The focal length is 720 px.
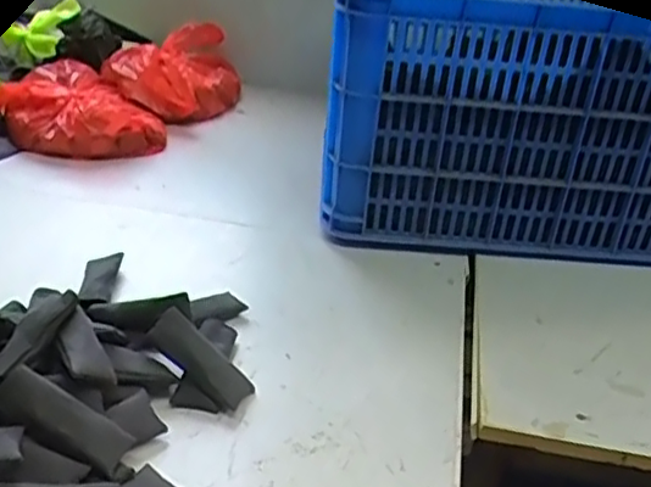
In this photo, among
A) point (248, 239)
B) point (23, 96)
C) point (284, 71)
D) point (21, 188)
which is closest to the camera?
point (248, 239)

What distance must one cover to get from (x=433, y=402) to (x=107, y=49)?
3.000 feet

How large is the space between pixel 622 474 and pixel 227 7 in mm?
1127

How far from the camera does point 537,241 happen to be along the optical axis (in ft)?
2.91

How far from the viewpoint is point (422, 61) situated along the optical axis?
77.7 cm

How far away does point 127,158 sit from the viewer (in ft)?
3.58

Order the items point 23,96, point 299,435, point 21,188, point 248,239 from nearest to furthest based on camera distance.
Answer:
1. point 299,435
2. point 248,239
3. point 21,188
4. point 23,96

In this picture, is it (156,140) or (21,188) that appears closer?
(21,188)

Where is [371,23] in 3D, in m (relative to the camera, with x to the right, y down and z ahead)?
(0.049, -0.233, 0.760)

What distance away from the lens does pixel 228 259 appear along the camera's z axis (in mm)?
847

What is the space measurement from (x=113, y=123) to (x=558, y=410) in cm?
74.7

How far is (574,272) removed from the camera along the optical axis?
88.5 centimetres

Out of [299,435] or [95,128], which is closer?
[299,435]

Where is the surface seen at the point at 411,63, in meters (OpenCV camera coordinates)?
(0.094, -0.196, 0.781)

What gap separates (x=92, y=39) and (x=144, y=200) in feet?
1.39

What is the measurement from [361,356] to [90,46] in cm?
81.9

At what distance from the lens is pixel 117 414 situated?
59.4cm

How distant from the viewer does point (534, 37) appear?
74.7 cm

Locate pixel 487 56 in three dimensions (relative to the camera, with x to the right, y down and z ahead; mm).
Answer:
(174, -202, 772)

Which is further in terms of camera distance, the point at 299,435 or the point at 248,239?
the point at 248,239

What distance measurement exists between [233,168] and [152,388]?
50.0cm

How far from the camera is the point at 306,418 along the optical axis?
0.64m

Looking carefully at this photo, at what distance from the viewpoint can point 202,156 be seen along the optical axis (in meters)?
1.10
